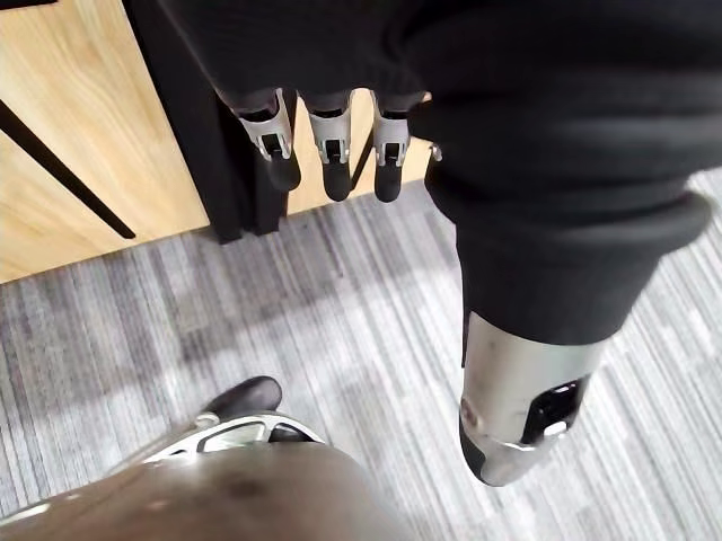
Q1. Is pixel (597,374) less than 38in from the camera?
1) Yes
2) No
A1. 1

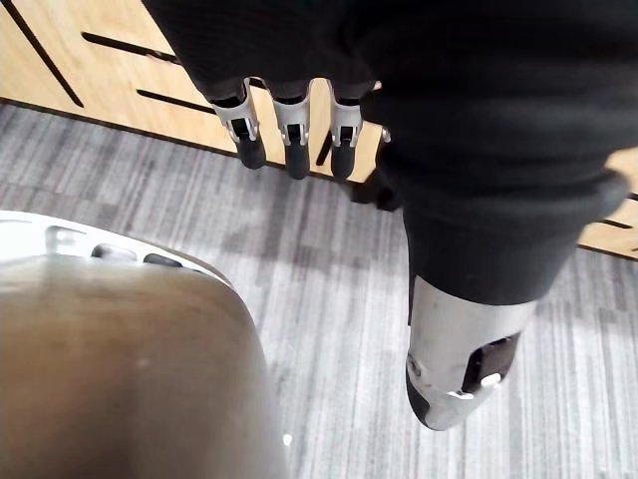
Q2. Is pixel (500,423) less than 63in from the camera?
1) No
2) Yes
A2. 2

